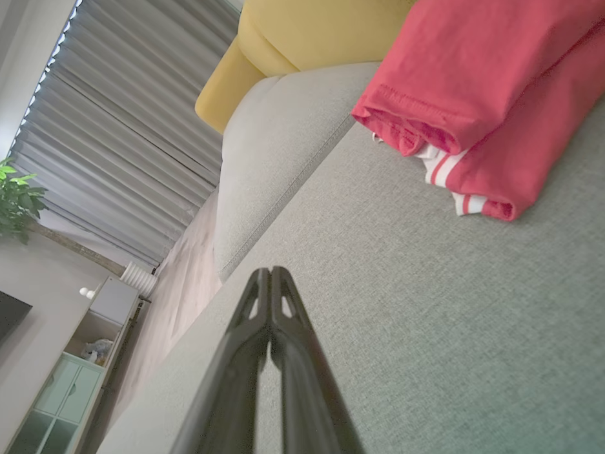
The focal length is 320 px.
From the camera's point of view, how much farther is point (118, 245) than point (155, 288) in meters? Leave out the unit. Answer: 0.54
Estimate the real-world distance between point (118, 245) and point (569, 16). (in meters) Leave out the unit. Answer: 4.27
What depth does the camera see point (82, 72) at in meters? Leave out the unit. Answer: 2.97
